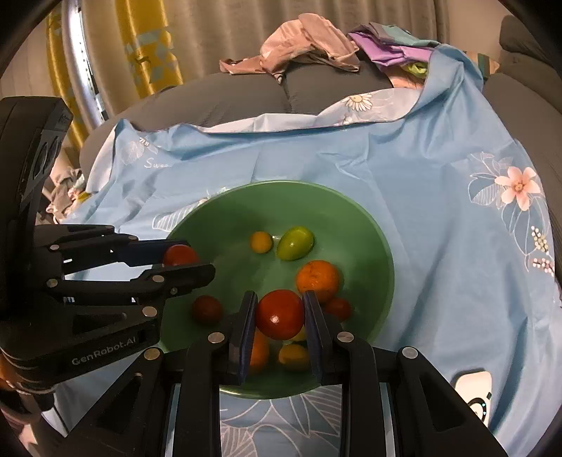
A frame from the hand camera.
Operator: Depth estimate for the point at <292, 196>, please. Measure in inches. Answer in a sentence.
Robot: From the viewpoint of this photo, the point at <292, 196> is 9.1 inches away.
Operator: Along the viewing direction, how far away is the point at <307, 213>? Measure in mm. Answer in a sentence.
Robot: From the lens, the point at <307, 213> is about 235 millimeters away.
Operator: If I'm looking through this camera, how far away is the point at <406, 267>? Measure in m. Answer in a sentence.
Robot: The z-distance from the camera to the point at <406, 267> is 0.220 meters.
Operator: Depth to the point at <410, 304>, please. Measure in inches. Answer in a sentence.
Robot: In this image, the depth of the point at <410, 304> is roughly 7.5 inches.
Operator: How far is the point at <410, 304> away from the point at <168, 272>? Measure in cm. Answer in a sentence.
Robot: The actual distance between the point at <410, 304> and the point at <168, 272> is close to 22.0 centimeters.
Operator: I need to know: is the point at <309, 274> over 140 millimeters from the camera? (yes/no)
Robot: yes
